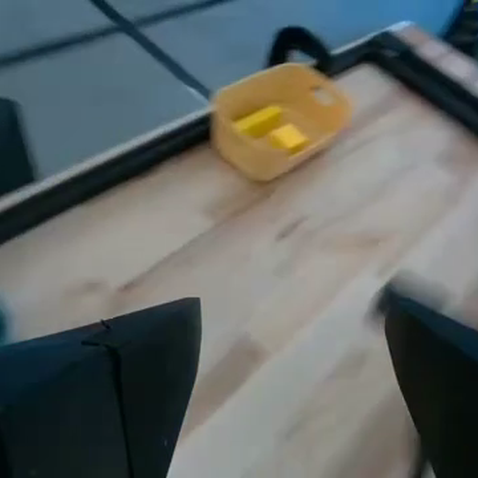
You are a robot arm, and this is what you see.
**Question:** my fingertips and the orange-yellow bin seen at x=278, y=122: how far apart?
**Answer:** roughly 16.9 in

